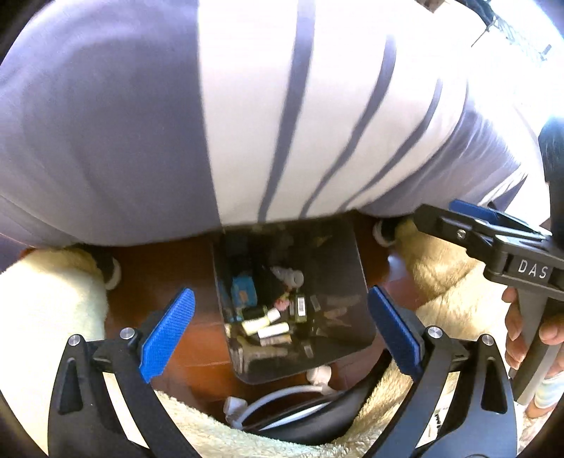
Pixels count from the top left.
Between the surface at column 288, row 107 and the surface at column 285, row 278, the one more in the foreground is the surface at column 288, row 107.
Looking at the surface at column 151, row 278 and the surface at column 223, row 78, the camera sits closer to the surface at column 223, row 78.
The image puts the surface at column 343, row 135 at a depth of 13.4 cm.
